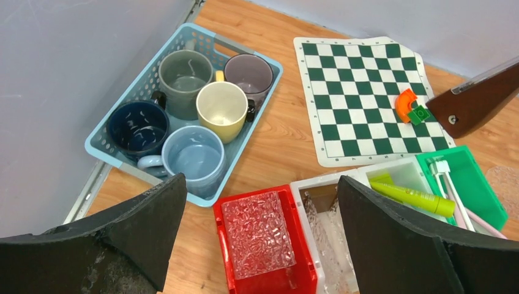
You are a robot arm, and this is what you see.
<question>Along the approach direction, how far must the gripper still advance to reach the mugs near 221,110?</question>
<answer>around 10.6 in</answer>
<question>How far does the blue basket near 113,150 sit to either side of the jaws?</question>
<answer>left by 8.9 in</answer>
<question>Identify whether the mugs near 221,110 is left or right of the gripper in the image.</question>
<answer>left</answer>
<question>From the fingertips, how far forward (along the gripper axis) is the blue basket near 113,150?</question>
<answer>around 6.6 in</answer>
